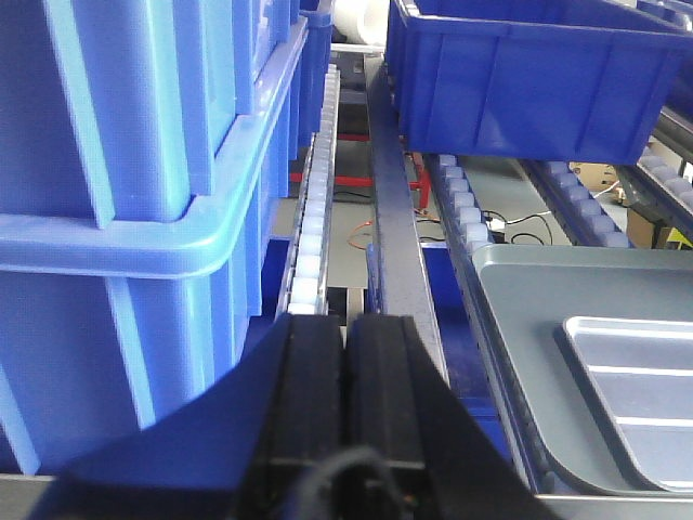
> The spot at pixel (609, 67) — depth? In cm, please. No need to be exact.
62
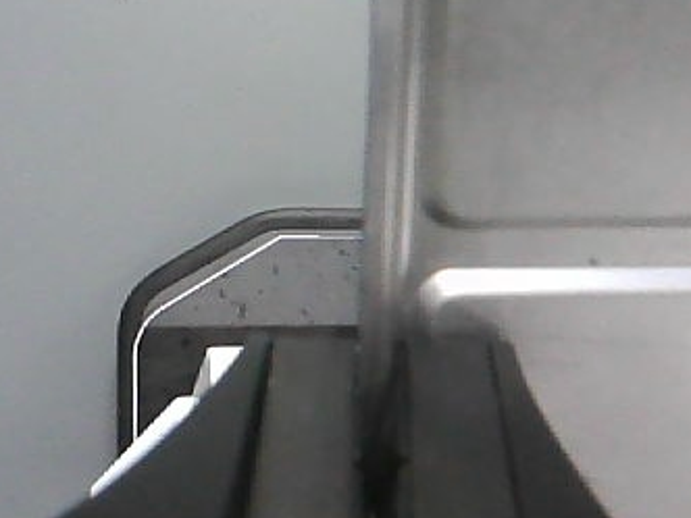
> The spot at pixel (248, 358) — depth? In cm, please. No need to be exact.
12
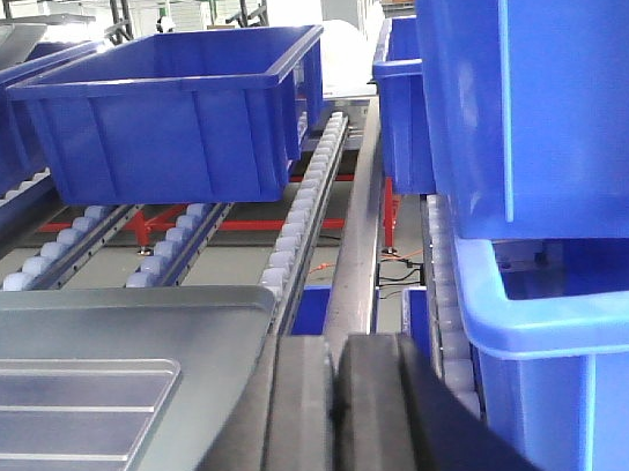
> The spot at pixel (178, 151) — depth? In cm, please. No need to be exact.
72
